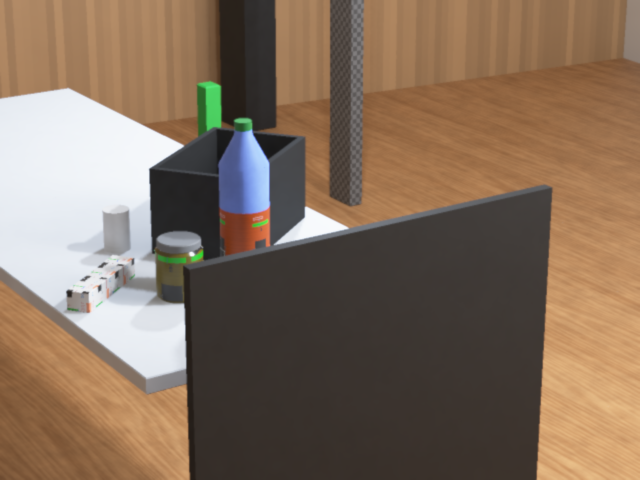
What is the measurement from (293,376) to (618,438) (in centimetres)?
152.9

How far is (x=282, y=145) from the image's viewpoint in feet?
10.45

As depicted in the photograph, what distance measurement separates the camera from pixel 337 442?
2.54m

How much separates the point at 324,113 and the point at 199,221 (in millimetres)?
3499

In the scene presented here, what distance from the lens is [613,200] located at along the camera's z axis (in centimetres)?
540.5

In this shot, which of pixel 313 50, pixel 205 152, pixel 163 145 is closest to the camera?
pixel 205 152

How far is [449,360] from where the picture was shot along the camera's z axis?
2624 millimetres

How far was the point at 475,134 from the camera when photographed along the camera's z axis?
6.15m

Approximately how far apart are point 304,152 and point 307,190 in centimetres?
232.4

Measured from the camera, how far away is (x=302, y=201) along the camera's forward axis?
320.3cm

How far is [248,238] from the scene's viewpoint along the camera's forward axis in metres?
2.80

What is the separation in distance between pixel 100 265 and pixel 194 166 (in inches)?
14.33

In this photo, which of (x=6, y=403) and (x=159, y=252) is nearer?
(x=159, y=252)

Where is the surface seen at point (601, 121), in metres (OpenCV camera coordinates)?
(1.118, -0.471, 6.325)

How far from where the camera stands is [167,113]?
6319mm

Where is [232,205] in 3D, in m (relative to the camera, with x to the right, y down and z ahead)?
(-0.153, -0.060, 2.778)

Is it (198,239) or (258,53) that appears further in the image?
(258,53)
